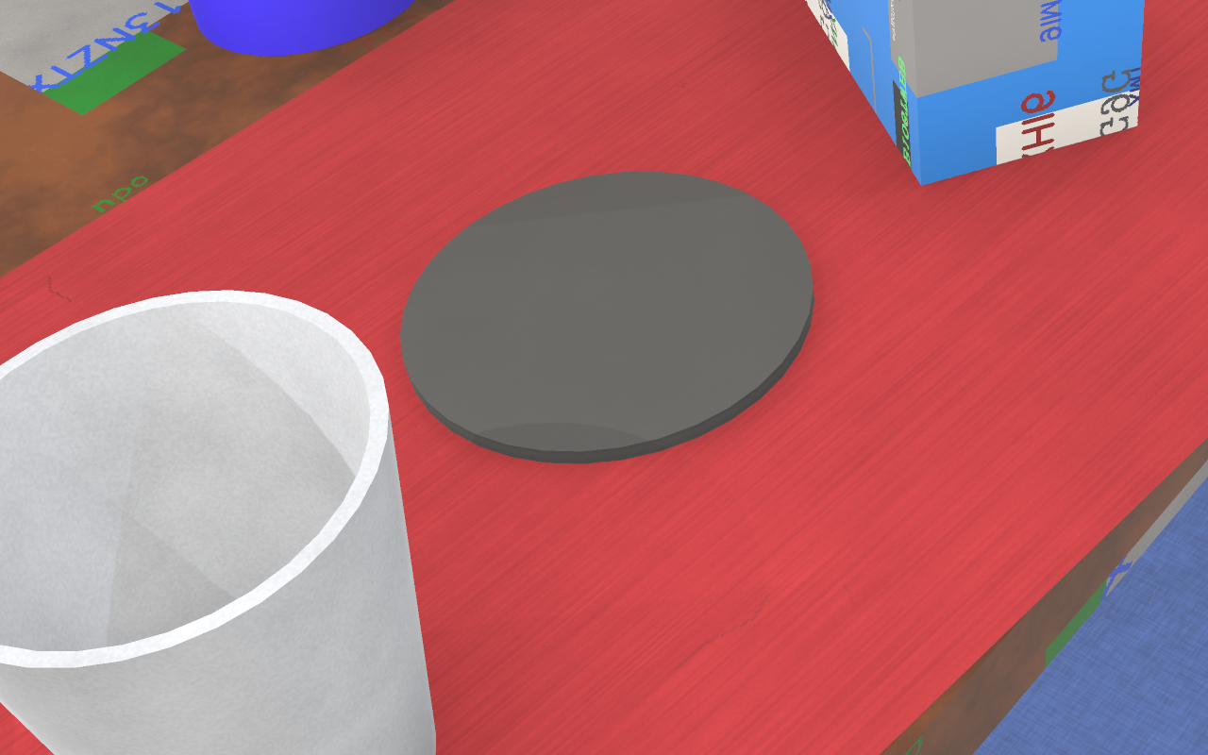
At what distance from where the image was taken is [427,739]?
328mm

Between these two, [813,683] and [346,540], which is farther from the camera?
[813,683]

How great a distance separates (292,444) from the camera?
12.76 inches

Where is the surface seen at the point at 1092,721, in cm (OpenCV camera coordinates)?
(35.7, 25.2, 128.4)

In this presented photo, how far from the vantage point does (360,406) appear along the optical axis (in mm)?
298

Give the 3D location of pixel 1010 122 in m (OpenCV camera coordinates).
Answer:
(0.099, -0.062, 0.430)

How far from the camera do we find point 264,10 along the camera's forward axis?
52.1 centimetres

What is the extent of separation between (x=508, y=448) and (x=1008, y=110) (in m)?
0.149

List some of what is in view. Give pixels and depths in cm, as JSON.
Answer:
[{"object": "coaster", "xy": [608, 317], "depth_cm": 41.5}]

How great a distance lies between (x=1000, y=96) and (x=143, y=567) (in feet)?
0.752

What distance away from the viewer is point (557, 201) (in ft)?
1.479

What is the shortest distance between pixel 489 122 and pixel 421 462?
0.426ft

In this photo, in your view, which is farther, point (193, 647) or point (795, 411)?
point (795, 411)

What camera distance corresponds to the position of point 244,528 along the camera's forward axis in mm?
339

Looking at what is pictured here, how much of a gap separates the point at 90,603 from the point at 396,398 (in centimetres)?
10.5

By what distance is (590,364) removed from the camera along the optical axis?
0.404m

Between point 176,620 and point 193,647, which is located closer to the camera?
point 193,647

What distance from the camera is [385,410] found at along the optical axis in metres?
0.281
